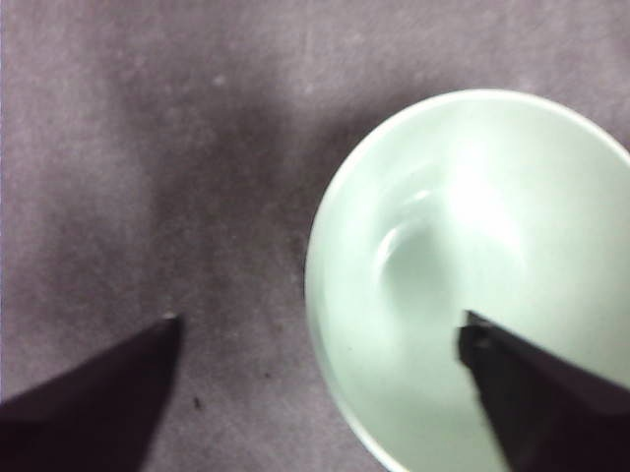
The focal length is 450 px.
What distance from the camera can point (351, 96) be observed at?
22.3cm

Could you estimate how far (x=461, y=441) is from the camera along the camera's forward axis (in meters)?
0.17

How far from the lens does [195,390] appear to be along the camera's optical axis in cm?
18.5

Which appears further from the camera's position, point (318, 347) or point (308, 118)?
point (308, 118)

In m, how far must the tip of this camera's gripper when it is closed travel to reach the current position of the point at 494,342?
0.05

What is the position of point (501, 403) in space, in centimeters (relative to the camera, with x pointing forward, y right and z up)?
(11.0, 4.4, -4.1)

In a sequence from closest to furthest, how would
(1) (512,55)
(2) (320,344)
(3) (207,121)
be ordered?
(2) (320,344) → (3) (207,121) → (1) (512,55)

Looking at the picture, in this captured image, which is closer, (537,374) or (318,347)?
(537,374)

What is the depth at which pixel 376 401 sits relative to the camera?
16.2 cm

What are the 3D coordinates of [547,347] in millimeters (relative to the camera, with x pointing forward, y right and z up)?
(192, 97, -48)

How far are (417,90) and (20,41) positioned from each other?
18.7 cm

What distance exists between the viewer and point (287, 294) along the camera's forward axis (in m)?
0.20

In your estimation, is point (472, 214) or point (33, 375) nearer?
point (33, 375)

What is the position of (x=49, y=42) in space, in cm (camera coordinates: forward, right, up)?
(20.2, -12.3, 8.8)

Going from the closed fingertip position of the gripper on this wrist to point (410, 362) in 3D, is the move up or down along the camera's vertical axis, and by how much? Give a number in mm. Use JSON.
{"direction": "down", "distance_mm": 28}

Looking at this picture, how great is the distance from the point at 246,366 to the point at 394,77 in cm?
15.8

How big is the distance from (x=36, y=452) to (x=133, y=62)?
7.13 inches

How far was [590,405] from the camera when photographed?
0.08 m

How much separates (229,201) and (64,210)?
0.07 metres

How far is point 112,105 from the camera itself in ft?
0.66

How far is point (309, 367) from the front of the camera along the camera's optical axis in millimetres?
195

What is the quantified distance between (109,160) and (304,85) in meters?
0.10

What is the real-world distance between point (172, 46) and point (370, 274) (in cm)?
14.1

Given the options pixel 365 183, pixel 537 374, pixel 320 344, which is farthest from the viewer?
pixel 365 183

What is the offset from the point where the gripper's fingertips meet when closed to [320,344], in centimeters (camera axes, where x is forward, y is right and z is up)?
(0.8, 0.0, -0.7)

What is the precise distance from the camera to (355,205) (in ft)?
0.57

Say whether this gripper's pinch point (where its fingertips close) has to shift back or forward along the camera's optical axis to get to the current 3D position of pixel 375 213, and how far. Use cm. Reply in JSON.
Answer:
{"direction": "forward", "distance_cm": 5.9}
